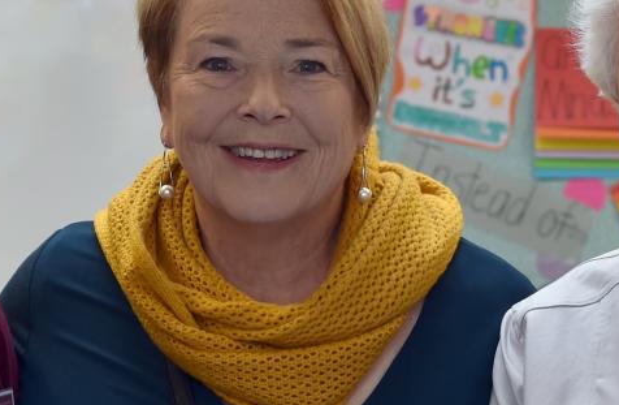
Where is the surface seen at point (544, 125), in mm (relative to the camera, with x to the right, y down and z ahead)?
(724, -237, 3962)

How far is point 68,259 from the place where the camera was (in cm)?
223

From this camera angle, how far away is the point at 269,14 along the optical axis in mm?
2013

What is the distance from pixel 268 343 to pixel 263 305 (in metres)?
0.06

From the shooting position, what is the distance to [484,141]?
397 centimetres

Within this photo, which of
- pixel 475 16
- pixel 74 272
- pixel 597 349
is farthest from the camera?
pixel 475 16

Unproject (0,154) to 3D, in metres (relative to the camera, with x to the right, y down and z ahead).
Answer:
(-0.89, -0.14, 3.74)

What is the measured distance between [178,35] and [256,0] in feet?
0.49

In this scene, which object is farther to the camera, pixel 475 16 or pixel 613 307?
pixel 475 16

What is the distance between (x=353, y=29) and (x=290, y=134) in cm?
19

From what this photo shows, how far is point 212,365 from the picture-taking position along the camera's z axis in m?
2.02

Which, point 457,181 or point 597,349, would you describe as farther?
point 457,181

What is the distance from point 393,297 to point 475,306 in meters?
0.16

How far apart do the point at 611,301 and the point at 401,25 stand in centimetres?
218

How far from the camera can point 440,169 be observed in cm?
398

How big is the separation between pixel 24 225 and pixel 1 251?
10cm

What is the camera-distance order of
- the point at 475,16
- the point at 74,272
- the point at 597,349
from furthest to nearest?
1. the point at 475,16
2. the point at 74,272
3. the point at 597,349

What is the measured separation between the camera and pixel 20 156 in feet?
12.3

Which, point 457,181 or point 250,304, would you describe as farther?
point 457,181

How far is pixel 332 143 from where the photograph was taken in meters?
2.06

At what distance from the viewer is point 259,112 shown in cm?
199

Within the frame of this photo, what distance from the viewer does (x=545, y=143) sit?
3.96 metres

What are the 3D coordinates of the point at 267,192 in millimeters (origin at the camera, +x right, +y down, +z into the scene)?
(-67, -16, 2037)
